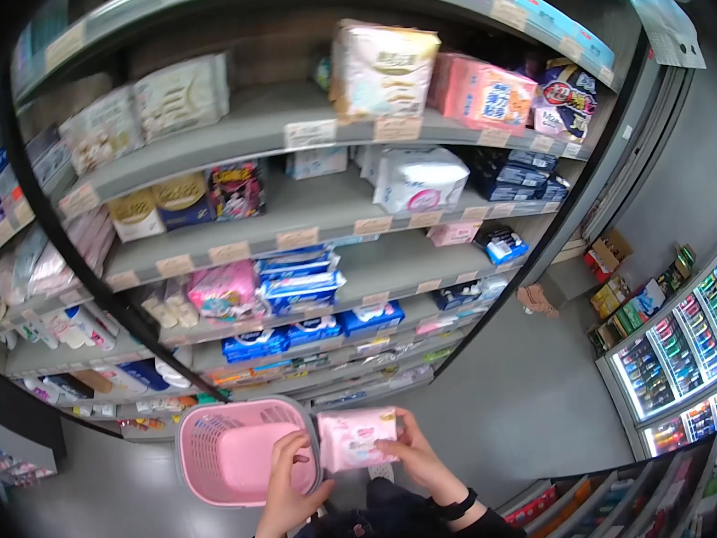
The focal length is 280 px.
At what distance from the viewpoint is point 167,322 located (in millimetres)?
458

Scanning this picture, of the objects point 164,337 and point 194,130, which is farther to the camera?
point 164,337

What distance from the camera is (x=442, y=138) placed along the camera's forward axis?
0.420 m

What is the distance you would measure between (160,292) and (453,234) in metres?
0.635

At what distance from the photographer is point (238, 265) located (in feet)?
1.508

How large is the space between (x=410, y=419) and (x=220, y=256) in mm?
370

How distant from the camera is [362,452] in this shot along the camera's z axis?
1.046 ft

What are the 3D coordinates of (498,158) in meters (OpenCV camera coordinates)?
(0.239, -0.196, 0.421)

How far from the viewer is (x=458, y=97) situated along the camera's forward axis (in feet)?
1.004

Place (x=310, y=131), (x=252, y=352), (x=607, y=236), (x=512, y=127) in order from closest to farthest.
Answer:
(x=310, y=131)
(x=512, y=127)
(x=252, y=352)
(x=607, y=236)

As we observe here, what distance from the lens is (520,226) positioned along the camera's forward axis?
666 millimetres

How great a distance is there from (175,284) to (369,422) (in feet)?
1.346

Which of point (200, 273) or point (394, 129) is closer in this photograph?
point (394, 129)

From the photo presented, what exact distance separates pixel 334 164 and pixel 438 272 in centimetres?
32.3

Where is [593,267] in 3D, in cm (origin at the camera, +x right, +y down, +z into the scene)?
(200.5, -3.8, 179.5)

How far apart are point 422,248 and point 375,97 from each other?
457 millimetres

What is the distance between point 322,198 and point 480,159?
30.0cm

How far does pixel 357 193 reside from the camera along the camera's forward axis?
0.452m

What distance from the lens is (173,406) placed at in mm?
746

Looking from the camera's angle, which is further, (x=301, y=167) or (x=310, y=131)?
(x=301, y=167)

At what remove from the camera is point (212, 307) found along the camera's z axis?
1.436 ft

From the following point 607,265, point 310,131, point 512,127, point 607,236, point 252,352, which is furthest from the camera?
point 607,236

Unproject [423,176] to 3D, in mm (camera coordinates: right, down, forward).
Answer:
(85, -124, 356)
